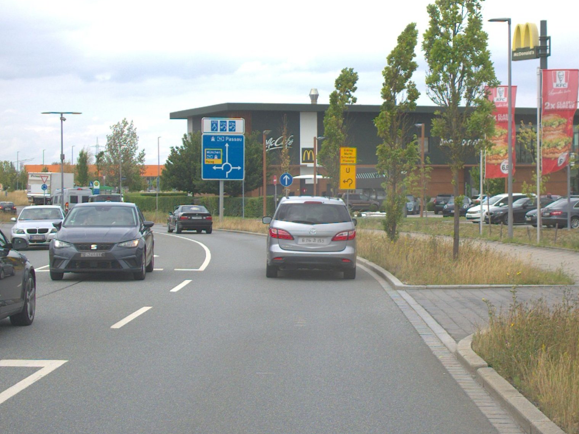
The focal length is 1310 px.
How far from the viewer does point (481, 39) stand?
26367mm

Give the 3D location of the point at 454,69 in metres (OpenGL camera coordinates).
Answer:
(3.43, 3.04, -27.19)

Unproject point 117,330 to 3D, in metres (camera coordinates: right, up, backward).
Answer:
(-1.99, -1.30, -15.07)

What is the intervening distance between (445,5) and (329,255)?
6278 millimetres

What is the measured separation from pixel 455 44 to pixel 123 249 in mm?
8096

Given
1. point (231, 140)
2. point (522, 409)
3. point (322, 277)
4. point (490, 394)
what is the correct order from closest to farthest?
1. point (522, 409)
2. point (490, 394)
3. point (322, 277)
4. point (231, 140)

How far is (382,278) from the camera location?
26.1 m

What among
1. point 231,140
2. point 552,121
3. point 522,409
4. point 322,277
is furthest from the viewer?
point 231,140

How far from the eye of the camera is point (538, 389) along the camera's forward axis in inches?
383

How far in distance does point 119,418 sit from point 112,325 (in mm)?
6459

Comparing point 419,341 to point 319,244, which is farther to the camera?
point 319,244

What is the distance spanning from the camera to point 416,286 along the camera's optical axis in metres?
22.1

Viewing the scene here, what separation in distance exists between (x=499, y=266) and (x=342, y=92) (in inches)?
933

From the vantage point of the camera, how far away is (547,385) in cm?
982

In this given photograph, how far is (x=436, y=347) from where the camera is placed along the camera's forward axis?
1396 centimetres

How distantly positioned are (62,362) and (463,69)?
52.4 ft

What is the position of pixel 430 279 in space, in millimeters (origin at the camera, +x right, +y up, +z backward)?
(2652, -1160, -24530)

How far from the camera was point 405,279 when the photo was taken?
79.5ft

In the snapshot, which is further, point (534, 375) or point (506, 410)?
point (534, 375)

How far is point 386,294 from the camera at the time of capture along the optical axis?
847 inches

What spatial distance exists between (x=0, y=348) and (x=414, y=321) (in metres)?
5.88

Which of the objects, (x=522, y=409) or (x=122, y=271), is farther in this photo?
(x=122, y=271)

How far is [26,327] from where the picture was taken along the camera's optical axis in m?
15.3
